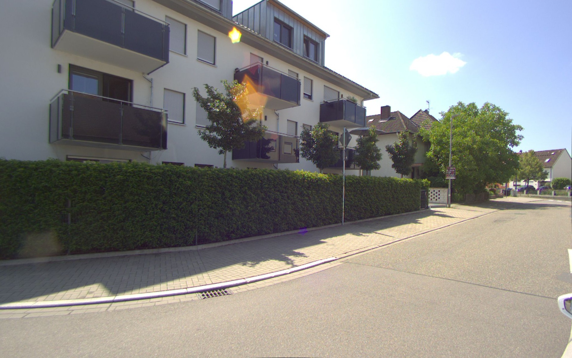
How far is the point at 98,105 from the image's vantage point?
329 inches

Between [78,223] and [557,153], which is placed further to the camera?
[557,153]

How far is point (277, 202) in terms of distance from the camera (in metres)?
9.02

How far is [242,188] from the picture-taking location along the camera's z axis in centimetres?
816

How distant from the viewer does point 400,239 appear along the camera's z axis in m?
8.79

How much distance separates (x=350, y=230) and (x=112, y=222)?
6899 mm

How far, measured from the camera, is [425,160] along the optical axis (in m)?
27.7

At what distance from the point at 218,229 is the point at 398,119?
27093mm

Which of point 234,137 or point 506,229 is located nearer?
point 234,137

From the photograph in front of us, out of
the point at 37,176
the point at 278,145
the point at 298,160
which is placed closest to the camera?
the point at 37,176

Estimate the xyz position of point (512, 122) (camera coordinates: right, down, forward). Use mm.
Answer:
(23090, -5779, 30239)

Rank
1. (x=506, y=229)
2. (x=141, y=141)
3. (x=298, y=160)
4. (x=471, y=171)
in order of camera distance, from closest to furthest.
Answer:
(x=141, y=141), (x=506, y=229), (x=298, y=160), (x=471, y=171)

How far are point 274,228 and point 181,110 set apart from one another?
255 inches

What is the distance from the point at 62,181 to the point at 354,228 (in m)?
8.34

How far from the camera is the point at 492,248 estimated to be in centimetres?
708

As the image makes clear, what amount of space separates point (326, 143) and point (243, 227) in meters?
5.55

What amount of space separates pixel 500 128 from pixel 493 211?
16.0 m

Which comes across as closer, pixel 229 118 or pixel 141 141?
pixel 229 118

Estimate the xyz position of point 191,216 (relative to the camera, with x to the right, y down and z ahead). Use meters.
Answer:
(-2.34, 0.81, 7.07)

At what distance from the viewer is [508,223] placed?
11.8 metres

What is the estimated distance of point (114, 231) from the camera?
6.35 meters

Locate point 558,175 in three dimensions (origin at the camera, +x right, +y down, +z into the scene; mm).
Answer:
(62624, -1157, 67930)

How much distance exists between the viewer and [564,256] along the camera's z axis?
627 cm
